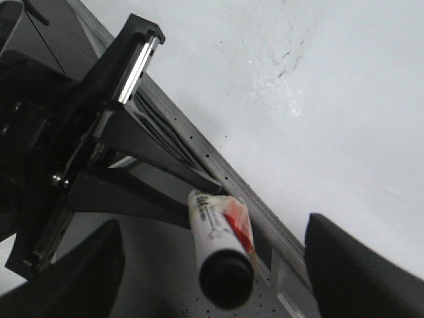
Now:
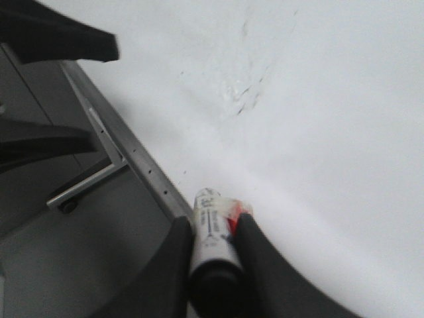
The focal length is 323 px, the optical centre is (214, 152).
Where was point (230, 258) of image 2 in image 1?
moved
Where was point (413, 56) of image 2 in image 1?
out of view
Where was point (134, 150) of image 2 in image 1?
[175, 118]
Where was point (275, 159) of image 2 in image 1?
[317, 118]
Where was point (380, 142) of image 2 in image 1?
out of view
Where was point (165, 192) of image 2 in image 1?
[207, 155]
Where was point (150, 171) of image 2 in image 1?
[191, 137]
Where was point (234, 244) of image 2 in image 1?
on the gripper
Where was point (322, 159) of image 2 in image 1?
[364, 114]
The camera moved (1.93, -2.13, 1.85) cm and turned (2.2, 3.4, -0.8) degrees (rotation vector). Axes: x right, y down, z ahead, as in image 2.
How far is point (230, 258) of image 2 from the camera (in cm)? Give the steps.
Match in image 1: it moved, so can't triangulate
Depth ~ 8.8 cm
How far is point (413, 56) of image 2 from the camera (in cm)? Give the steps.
Match in image 1: out of view, so can't triangulate
Depth ~ 18.6 cm
